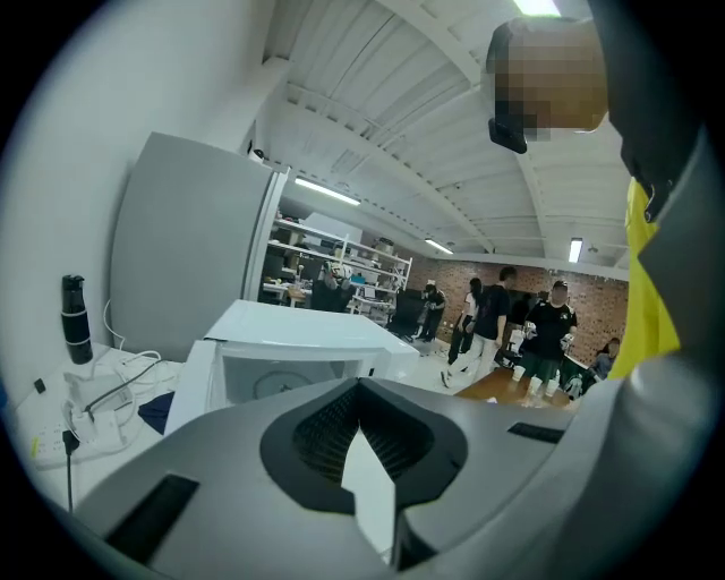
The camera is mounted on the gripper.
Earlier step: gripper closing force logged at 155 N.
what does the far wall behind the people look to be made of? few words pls Reddish-brown brick
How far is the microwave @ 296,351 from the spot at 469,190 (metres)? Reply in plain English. The microwave @ 296,351 and the spot at 469,190 are 3.08 m apart.
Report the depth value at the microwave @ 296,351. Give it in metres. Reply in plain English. From where the picture was taken, the microwave @ 296,351 is about 0.29 m away.
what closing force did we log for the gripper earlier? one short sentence The logged gripper closing force was 155 N.
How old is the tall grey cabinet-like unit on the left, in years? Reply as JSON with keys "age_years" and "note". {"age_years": null, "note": "can't tell its age from the photo"}
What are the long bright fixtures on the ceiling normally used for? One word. Lighting
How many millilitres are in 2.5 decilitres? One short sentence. 2.5 decilitres is 250 millilitres.
